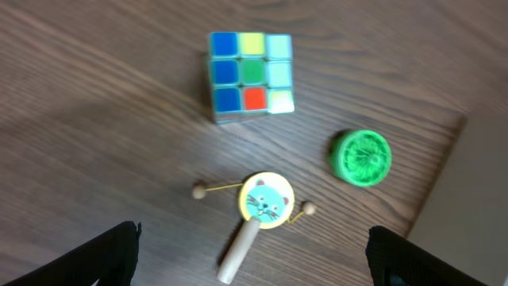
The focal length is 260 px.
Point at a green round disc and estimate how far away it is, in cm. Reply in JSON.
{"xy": [360, 159], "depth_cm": 23.2}
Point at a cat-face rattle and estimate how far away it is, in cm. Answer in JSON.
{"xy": [267, 195], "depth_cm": 22.9}
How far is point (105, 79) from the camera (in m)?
0.211
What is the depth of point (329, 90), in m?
0.250
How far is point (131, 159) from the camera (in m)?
0.216
